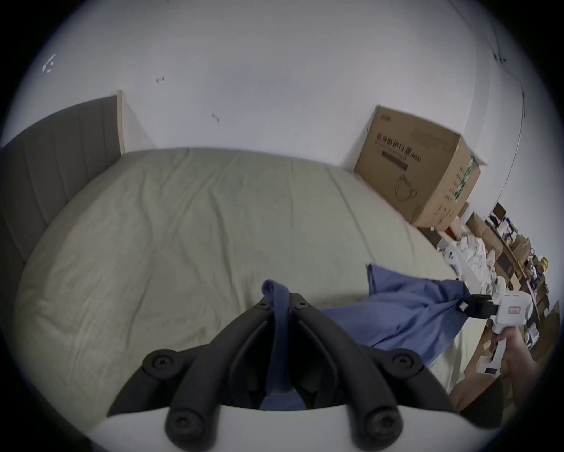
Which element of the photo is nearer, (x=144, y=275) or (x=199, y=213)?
(x=144, y=275)

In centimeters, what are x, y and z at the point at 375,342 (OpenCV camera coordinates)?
(14.8, 18.3, 19.7)

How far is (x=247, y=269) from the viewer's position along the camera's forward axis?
29.8cm

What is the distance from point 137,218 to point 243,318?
420 mm

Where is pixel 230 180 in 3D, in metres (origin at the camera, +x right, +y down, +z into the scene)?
(-0.177, -0.160, 0.543)

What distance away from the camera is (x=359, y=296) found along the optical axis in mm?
302

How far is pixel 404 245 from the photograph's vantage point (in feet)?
1.60

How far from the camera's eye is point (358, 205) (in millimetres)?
620

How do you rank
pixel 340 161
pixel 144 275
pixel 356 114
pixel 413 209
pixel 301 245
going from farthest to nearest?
pixel 340 161, pixel 356 114, pixel 413 209, pixel 301 245, pixel 144 275

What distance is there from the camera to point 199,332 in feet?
0.63

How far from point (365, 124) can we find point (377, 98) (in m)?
0.21

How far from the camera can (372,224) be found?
537 millimetres

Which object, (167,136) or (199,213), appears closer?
(199,213)

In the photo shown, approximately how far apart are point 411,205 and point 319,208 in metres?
0.52

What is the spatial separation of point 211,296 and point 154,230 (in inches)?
8.27

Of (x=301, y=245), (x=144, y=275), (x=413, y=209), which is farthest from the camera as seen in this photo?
(x=413, y=209)

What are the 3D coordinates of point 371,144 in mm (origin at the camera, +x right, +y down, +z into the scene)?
(576, -532, 898)

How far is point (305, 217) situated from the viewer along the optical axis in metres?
0.47

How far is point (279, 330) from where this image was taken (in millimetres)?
81

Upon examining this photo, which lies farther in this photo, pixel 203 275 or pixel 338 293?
pixel 338 293

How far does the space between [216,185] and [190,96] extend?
60.6 centimetres

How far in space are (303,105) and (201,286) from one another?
0.95m

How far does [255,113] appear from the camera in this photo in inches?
29.36
